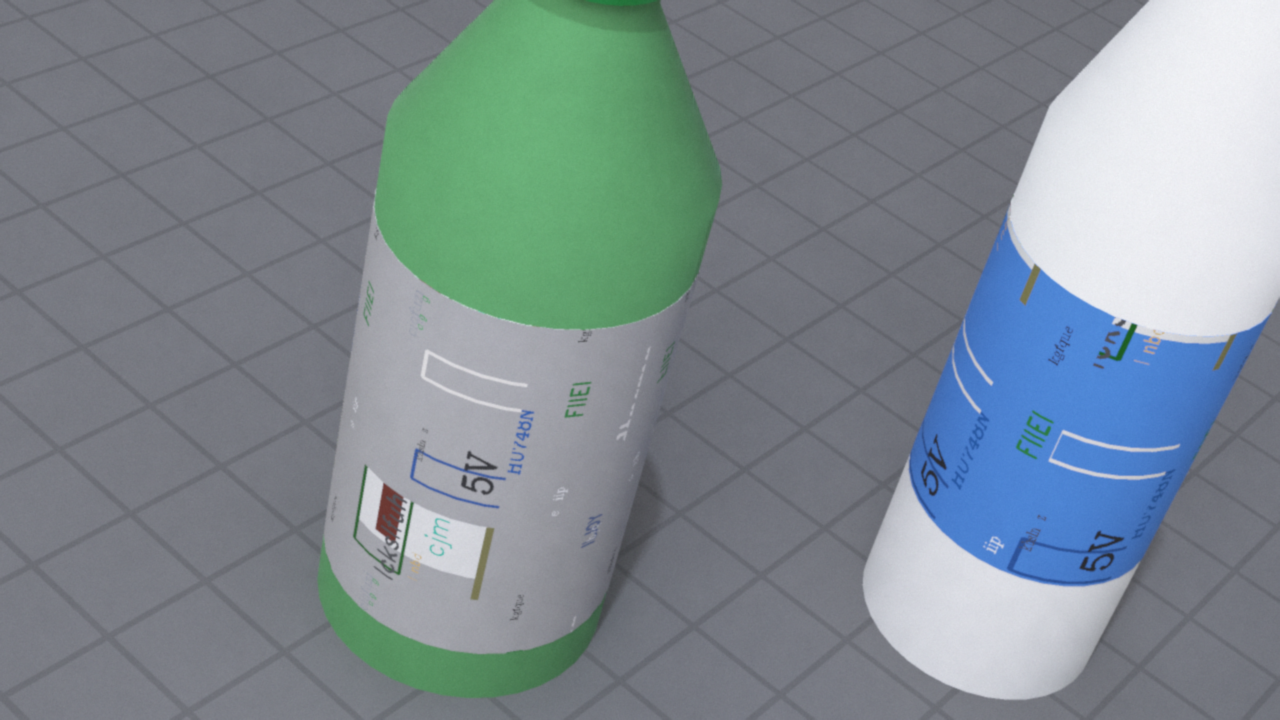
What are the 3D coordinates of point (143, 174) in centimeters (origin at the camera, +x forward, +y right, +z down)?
(56.3, -14.2, -5.3)

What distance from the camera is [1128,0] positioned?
78.4cm

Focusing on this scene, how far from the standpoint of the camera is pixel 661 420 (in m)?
0.527

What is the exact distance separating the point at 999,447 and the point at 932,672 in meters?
0.070

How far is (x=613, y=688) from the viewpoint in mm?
452

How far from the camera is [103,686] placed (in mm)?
422

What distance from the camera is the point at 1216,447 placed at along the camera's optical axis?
570 millimetres

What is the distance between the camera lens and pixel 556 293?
368 millimetres

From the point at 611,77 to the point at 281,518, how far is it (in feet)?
0.540

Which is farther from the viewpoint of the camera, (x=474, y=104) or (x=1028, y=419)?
(x=1028, y=419)

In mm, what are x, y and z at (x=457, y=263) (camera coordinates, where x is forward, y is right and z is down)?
(369, -34, -18)

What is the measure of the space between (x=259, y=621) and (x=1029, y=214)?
0.632 feet

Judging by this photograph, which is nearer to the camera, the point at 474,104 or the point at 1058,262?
the point at 474,104

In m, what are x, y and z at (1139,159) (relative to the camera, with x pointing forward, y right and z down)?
(0.388, 0.098, -0.040)

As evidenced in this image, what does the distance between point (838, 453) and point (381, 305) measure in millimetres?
180

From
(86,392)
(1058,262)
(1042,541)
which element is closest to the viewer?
(1058,262)

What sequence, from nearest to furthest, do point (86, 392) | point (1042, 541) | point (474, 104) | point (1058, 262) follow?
point (474, 104), point (1058, 262), point (1042, 541), point (86, 392)

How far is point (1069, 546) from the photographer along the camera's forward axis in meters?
0.442

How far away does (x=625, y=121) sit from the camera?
361 mm

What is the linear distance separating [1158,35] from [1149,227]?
3.8 cm

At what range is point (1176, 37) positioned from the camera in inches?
15.08

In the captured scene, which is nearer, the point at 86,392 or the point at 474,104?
the point at 474,104

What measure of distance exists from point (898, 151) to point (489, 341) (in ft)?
1.026
